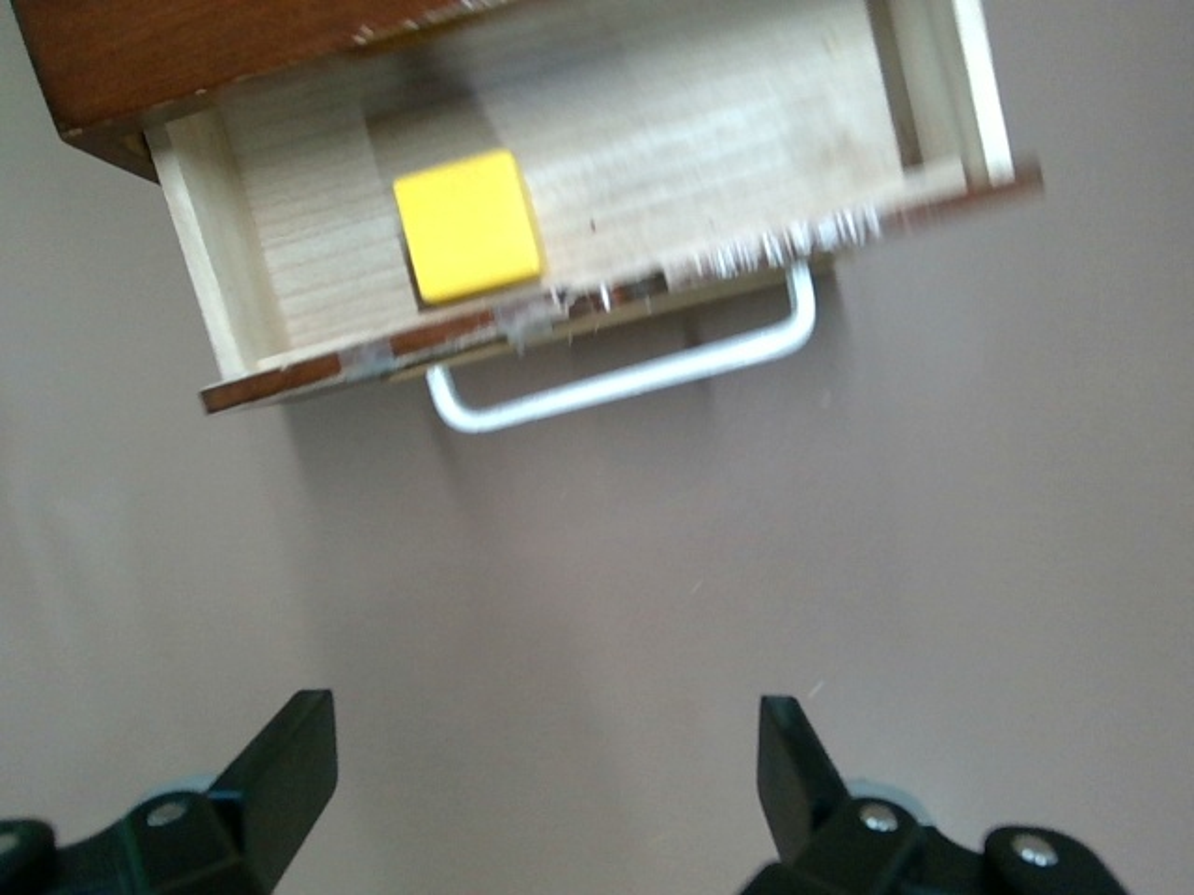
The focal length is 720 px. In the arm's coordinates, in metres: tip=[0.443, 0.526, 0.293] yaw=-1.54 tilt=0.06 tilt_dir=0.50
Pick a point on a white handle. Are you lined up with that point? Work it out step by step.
White handle: at (760, 345)
Where the gripper would land: (593, 515)
Offset right in the picture: about 0.072 m
Offset up in the picture: about 0.093 m
Picture right, in the arm's axes = (cos(yaw), sin(yaw)) = (cos(-1.54), sin(-1.54)) = (0.031, -1.000)
Picture up, in the arm's axes = (-sin(yaw), cos(yaw)) = (1.000, 0.031)
Move = offset right * picture right + offset up * picture up = 0.072 * (0.031, -1.000) + 0.093 * (1.000, 0.031) = (0.095, -0.069) m
Target = tip + move = (0.443, 0.526) + (0.095, -0.069) = (0.538, 0.457) m
Distance to move = sqrt(0.095^2 + (-0.069)^2) = 0.117 m
Lined up (within 0.02 m)? 0.117 >= 0.02, so no
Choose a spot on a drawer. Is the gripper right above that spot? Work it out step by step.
Drawer: at (702, 144)
Where the gripper would land: (593, 515)
Offset right in the picture: about 0.055 m
Offset up in the picture: about 0.185 m
Picture right, in the arm's axes = (cos(yaw), sin(yaw)) = (cos(-1.54), sin(-1.54)) = (0.031, -1.000)
Picture up, in the arm's axes = (-sin(yaw), cos(yaw)) = (1.000, 0.031)
Move = offset right * picture right + offset up * picture up = 0.055 * (0.031, -1.000) + 0.185 * (1.000, 0.031) = (0.187, -0.049) m
Target = tip + move = (0.443, 0.526) + (0.187, -0.049) = (0.630, 0.477) m
Distance to move = sqrt(0.187^2 + (-0.049)^2) = 0.193 m
Lined up (within 0.02 m)? 0.193 >= 0.02, so no
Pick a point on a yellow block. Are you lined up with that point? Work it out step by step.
Yellow block: at (467, 209)
Where the gripper would land: (593, 515)
Offset right in the picture: about -0.043 m
Offset up in the picture: about 0.146 m
Picture right, in the arm's axes = (cos(yaw), sin(yaw)) = (cos(-1.54), sin(-1.54)) = (0.031, -1.000)
Picture up, in the arm's axes = (-sin(yaw), cos(yaw)) = (1.000, 0.031)
Move = offset right * picture right + offset up * picture up = -0.043 * (0.031, -1.000) + 0.146 * (1.000, 0.031) = (0.145, 0.048) m
Target = tip + move = (0.443, 0.526) + (0.145, 0.048) = (0.588, 0.574) m
Distance to move = sqrt(0.145^2 + 0.048^2) = 0.153 m
Lined up (within 0.02 m)? 0.153 >= 0.02, so no
